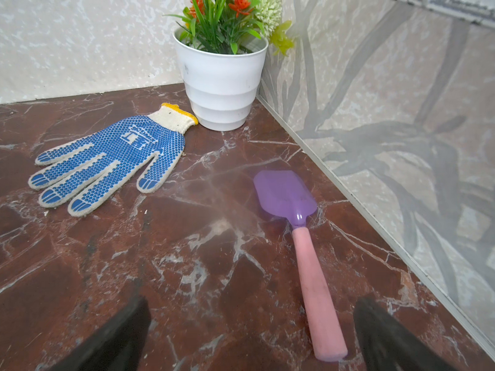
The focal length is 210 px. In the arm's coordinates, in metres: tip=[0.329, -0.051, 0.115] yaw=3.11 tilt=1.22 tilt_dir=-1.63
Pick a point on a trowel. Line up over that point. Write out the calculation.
Trowel: pixel (313, 289)
Going straight down, the gripper lands at: (243, 346)
Error right in the picture ≈ 0.060 m
Error up in the picture ≈ 0.037 m
Picture right, in the arm's axes = (cos(yaw), sin(yaw)) = (cos(3.11), sin(3.11)) = (-1.000, 0.032)
Picture up, in the arm's axes = (-sin(yaw), cos(yaw)) = (-0.032, -1.000)
Move = error right * picture right + error up * picture up = 0.060 * (-1.000, 0.032) + 0.037 * (-0.032, -1.000) = (-0.061, -0.035) m
Goal = tip + move = (0.329, -0.051) + (-0.061, -0.035) = (0.268, -0.086) m
Distance to move = sqrt((-0.061)^2 + (-0.035)^2) = 0.070 m
Already lined up (within 0.02 m)? 0.070 >= 0.02, so no
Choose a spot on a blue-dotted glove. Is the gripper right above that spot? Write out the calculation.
Blue-dotted glove: pixel (110, 157)
Going straight down, the gripper lands at: (243, 346)
Error right in the picture ≈ -0.188 m
Error up in the picture ≈ 0.191 m
Picture right, in the arm's axes = (cos(yaw), sin(yaw)) = (cos(3.11), sin(3.11)) = (-1.000, 0.032)
Picture up, in the arm's axes = (-sin(yaw), cos(yaw)) = (-0.032, -1.000)
Move = error right * picture right + error up * picture up = -0.188 * (-1.000, 0.032) + 0.191 * (-0.032, -1.000) = (0.182, -0.197) m
Goal = tip + move = (0.329, -0.051) + (0.182, -0.197) = (0.511, -0.248) m
Distance to move = sqrt(0.182^2 + (-0.197)^2) = 0.268 m
Lined up (within 0.02 m)? 0.268 >= 0.02, so no
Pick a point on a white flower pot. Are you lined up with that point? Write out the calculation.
White flower pot: pixel (220, 89)
Going straight down, the gripper lands at: (243, 346)
Error right in the picture ≈ -0.044 m
Error up in the picture ≈ 0.257 m
Picture right, in the arm's axes = (cos(yaw), sin(yaw)) = (cos(3.11), sin(3.11)) = (-1.000, 0.032)
Picture up, in the arm's axes = (-sin(yaw), cos(yaw)) = (-0.032, -1.000)
Move = error right * picture right + error up * picture up = -0.044 * (-1.000, 0.032) + 0.257 * (-0.032, -1.000) = (0.036, -0.258) m
Goal = tip + move = (0.329, -0.051) + (0.036, -0.258) = (0.365, -0.309) m
Distance to move = sqrt(0.036^2 + (-0.258)^2) = 0.260 m
Lined up (within 0.02 m)? 0.260 >= 0.02, so no
